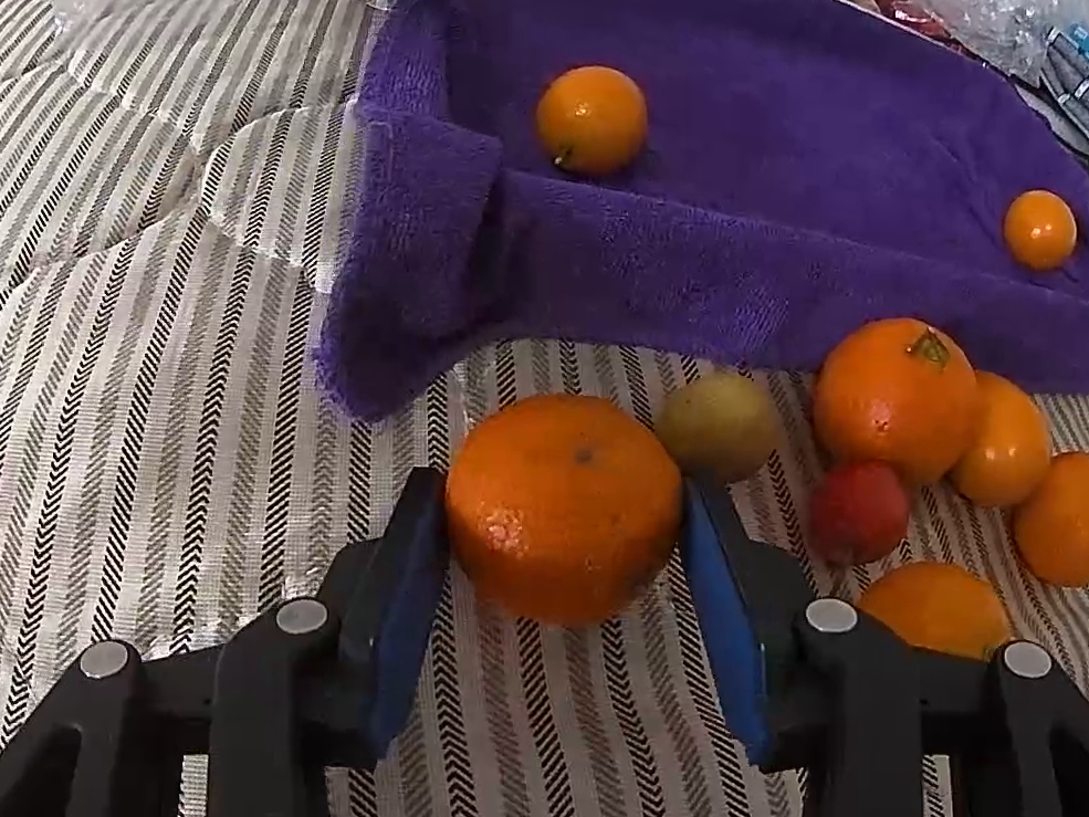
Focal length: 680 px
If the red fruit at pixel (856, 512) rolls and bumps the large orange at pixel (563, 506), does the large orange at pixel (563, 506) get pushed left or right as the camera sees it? left
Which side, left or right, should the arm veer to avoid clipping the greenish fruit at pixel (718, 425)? left
